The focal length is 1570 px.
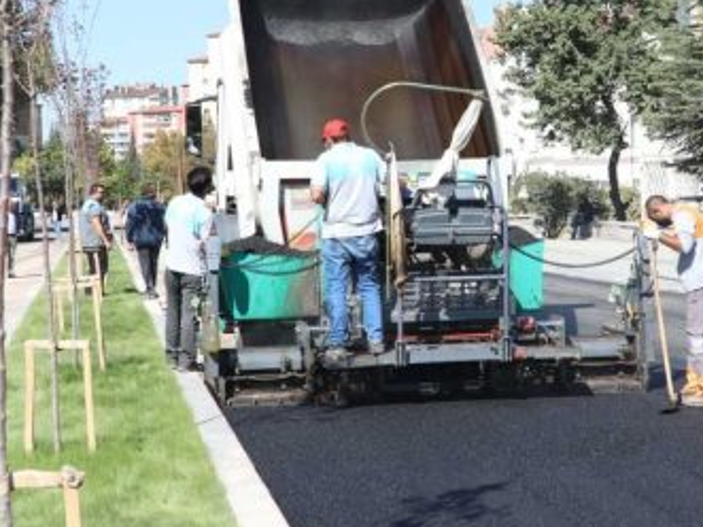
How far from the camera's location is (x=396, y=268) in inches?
409

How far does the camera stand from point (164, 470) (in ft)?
27.2

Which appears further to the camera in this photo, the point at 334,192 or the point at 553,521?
the point at 334,192

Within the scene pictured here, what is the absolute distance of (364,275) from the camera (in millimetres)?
10489

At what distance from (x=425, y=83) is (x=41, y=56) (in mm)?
5288

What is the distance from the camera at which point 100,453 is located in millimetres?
8756

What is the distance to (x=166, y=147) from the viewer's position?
2538 inches

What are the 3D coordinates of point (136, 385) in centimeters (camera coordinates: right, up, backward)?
(-164, -93, -1221)

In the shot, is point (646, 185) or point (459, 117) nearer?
point (459, 117)

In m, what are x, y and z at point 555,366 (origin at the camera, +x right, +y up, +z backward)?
(1.47, -0.75, -11.33)

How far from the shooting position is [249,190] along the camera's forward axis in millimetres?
11322

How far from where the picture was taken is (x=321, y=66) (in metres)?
12.0

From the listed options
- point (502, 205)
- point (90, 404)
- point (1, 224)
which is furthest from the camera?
point (502, 205)

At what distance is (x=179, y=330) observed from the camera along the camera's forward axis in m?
13.7

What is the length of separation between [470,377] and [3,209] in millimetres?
7183

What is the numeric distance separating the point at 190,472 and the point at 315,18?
16.4 ft

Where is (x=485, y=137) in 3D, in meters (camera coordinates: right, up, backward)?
(0.97, 0.92, -11.35)

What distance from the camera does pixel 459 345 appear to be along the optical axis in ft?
34.5

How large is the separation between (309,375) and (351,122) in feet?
6.94

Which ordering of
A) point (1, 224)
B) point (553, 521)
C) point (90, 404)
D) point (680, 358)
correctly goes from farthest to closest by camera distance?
point (680, 358)
point (90, 404)
point (553, 521)
point (1, 224)

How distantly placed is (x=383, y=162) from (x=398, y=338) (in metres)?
1.28

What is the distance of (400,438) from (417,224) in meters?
1.58

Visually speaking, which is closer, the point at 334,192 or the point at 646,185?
the point at 334,192
